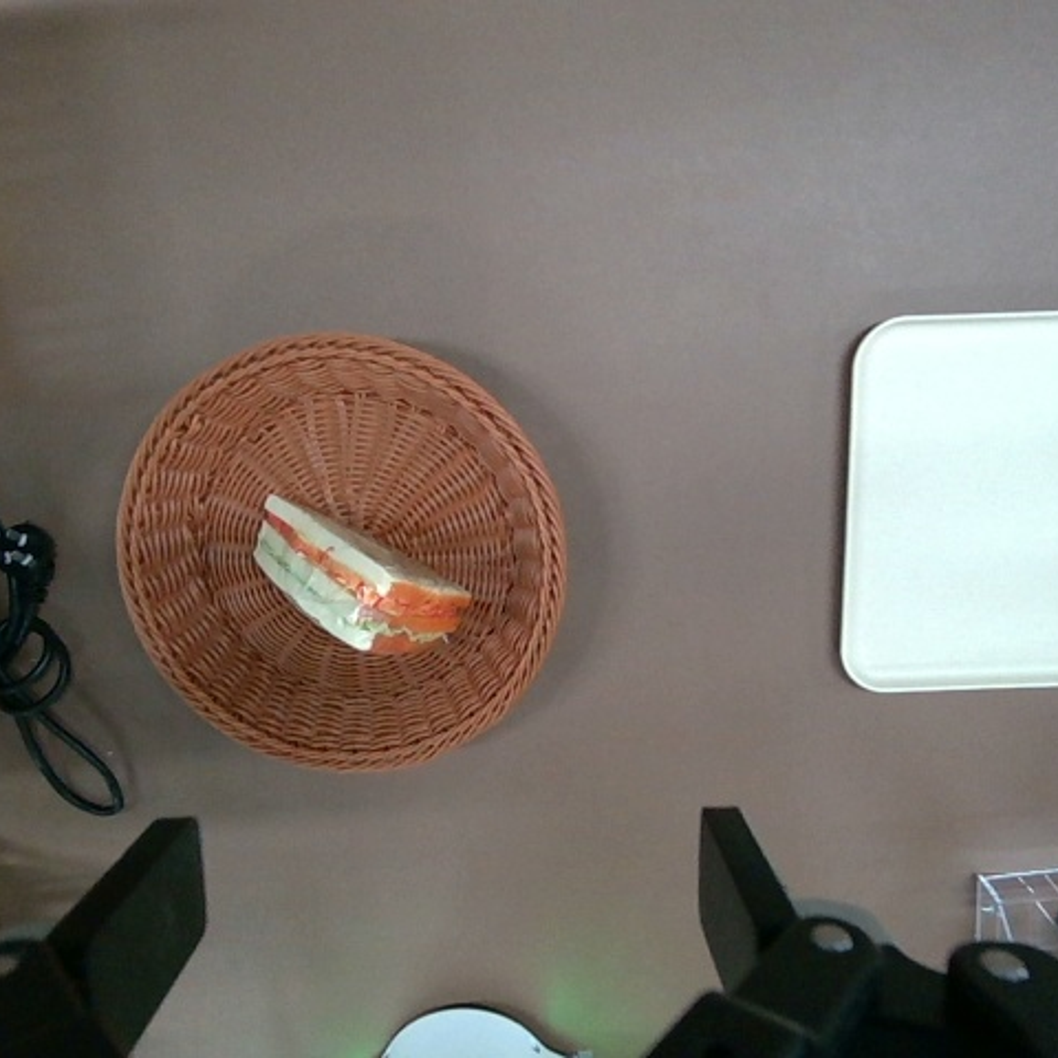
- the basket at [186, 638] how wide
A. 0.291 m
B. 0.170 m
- A
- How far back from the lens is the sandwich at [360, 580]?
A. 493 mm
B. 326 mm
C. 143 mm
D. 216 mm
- A
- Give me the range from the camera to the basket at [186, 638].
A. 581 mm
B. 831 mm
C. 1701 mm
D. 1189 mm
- A
